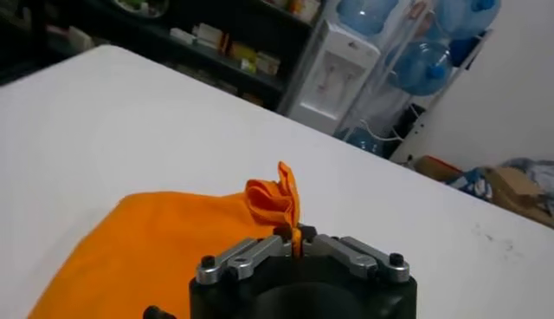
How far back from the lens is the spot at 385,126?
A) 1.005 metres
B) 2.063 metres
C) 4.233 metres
B
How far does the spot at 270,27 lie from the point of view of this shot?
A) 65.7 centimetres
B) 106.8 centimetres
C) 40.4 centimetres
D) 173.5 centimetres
D
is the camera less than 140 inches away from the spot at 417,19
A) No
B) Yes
B
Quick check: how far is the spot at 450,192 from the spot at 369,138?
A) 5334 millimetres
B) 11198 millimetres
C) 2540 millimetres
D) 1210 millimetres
D
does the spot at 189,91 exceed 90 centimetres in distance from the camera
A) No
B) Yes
A
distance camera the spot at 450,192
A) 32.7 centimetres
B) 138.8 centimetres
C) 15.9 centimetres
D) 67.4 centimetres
D
